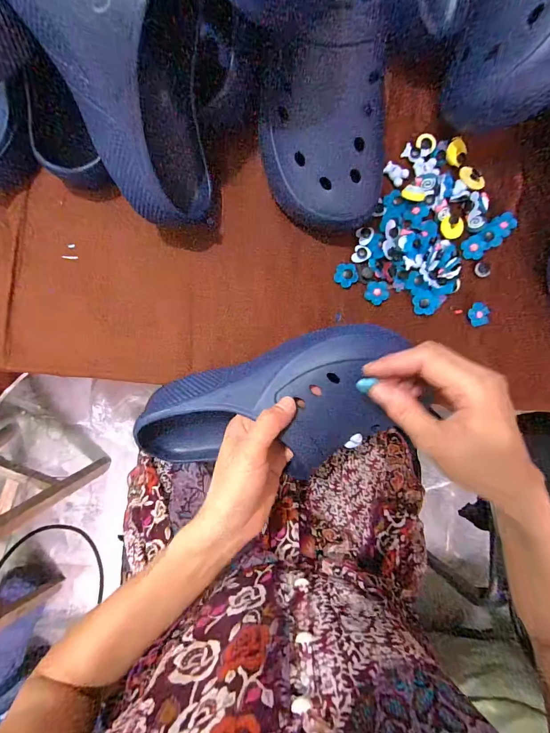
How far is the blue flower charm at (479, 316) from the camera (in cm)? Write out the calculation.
Edge pixels: (478, 302), (478, 327)
True size ≈ 2.7 cm
Size in the image = 327 − 302 = 25 px
Focal length ≈ 360 px
Distance = focal length × true size ÷ size in the image = 360 × 2.7 ÷ 25 = 38.9 cm
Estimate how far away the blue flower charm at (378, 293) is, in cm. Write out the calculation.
Edge pixels: (363, 293), (390, 293)
True size ≈ 2.7 cm
Size in the image = 390 − 363 = 27 px
Distance = focal length × true size ÷ size in the image = 360 × 2.7 ÷ 27 = 36.0 cm
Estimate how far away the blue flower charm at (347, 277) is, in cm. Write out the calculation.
Edge pixels: (346, 263), (346, 289)
True size ≈ 2.8 cm
Size in the image = 289 − 263 = 26 px
Distance = focal length × true size ÷ size in the image = 360 × 2.8 ÷ 26 = 38.8 cm
